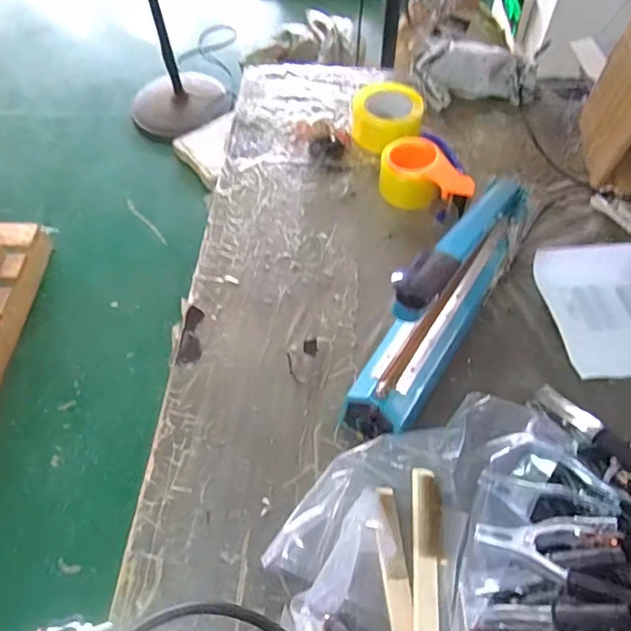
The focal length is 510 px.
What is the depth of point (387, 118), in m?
0.855
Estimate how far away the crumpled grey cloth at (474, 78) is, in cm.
96.2
